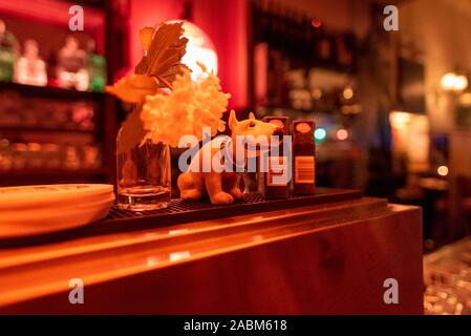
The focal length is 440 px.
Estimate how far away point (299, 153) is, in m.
0.706
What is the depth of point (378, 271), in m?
0.635
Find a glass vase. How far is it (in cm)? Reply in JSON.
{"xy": [144, 177], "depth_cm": 59.1}
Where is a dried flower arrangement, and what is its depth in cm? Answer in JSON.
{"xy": [163, 104], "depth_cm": 51.2}
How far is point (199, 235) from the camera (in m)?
0.508
